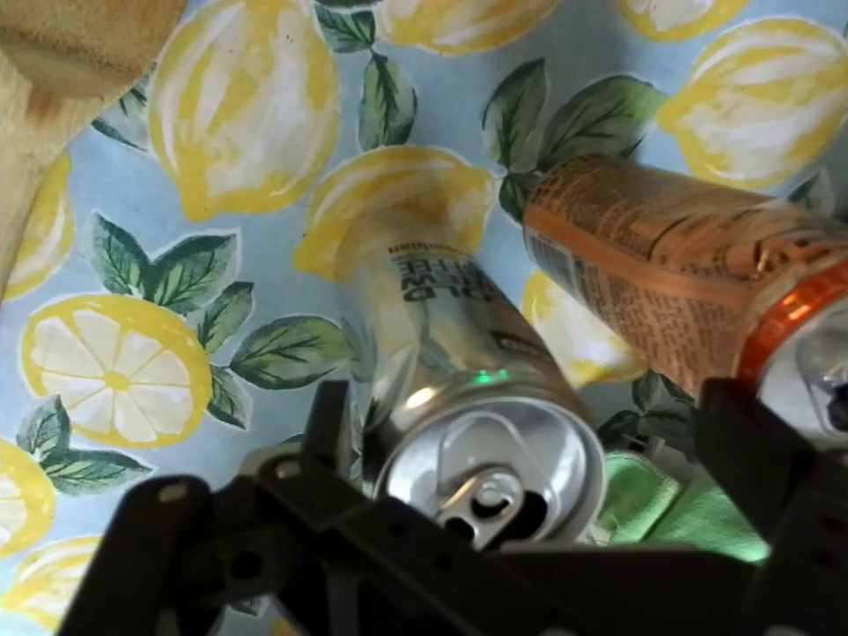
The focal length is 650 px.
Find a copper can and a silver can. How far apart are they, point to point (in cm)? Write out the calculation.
Copper can: at (753, 292), depth ≈ 14.7 cm
Silver can: at (482, 449), depth ≈ 14.3 cm
Offset in the image plane ≈ 7.1 cm
Depth offset = 14.7 − 14.3 = 0.4 cm
Straight-line distance = √(offset in the image plane² + depth offset²) = √(7.1² + 0.4²) = 7.1 cm
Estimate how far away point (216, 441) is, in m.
0.304
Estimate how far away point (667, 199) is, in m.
0.198
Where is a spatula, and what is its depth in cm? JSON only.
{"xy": [66, 49], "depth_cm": 22.0}
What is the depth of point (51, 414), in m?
0.287
